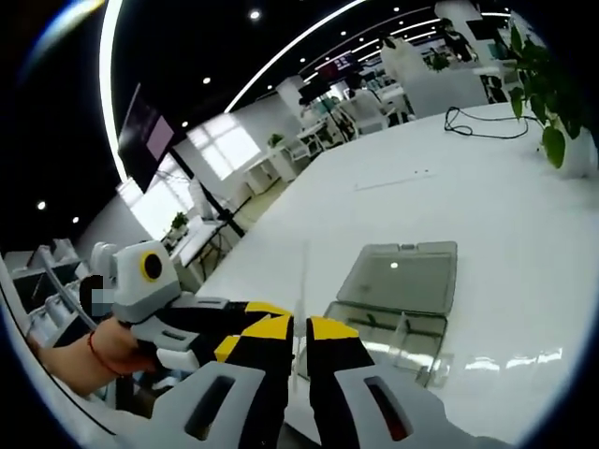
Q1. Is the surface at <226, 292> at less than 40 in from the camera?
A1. yes

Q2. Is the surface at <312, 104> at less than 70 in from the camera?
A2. no

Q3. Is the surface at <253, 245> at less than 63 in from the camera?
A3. yes

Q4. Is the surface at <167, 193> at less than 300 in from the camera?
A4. yes

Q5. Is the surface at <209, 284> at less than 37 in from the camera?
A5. yes

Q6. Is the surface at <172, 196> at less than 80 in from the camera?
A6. no

